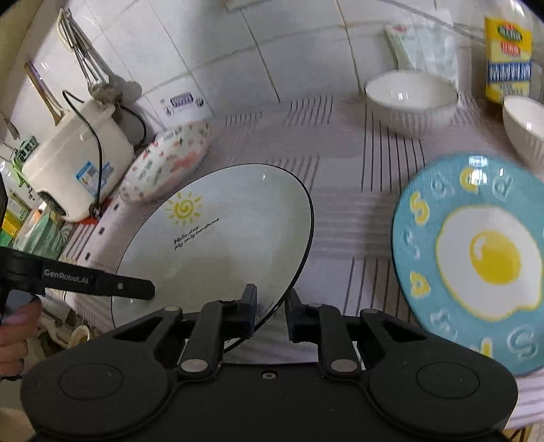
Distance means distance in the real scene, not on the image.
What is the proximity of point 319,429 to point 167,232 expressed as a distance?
0.215 metres

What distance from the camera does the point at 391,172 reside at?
24.5 centimetres

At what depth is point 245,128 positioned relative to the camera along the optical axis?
408 millimetres

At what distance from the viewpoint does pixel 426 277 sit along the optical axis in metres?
0.158

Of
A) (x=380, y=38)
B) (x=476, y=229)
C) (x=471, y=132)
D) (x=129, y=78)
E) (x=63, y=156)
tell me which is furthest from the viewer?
(x=129, y=78)

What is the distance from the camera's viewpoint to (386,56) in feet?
0.949

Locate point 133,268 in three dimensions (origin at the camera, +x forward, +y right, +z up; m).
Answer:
(0.201, -0.121, -0.029)

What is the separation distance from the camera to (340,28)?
27.5cm

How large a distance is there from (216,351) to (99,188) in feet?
1.676

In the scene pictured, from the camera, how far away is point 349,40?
0.289m

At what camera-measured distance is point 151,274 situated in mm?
201

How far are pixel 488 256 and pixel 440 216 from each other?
0.056 m

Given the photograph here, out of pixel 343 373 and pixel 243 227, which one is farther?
pixel 243 227

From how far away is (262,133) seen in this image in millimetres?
374

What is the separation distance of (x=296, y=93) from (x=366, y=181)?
0.254 meters

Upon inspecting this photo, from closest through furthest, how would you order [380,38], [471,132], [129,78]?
[471,132] < [380,38] < [129,78]

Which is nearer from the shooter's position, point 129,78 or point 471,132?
point 471,132

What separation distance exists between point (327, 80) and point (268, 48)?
112mm

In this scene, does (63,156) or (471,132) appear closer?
(471,132)

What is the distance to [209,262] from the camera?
0.650 feet

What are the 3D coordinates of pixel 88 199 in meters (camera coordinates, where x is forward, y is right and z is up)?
(0.427, -0.377, 0.076)

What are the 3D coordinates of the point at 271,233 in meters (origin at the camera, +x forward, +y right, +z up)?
(0.182, 0.001, 0.002)

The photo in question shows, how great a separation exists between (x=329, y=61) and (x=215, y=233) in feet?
1.097
